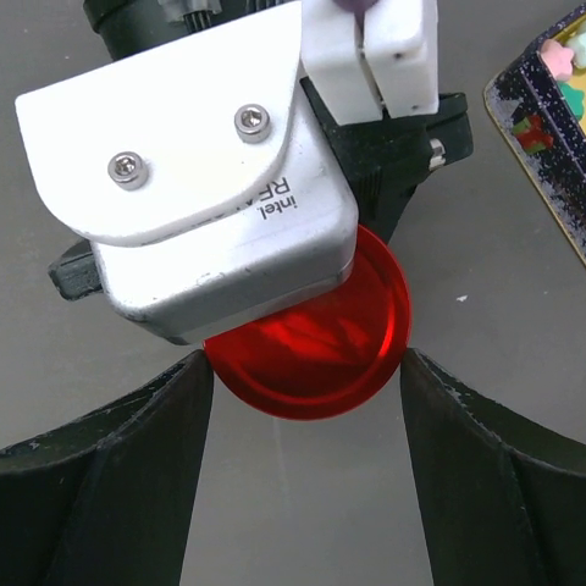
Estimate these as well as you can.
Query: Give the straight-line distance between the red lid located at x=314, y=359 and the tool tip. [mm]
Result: 5 millimetres
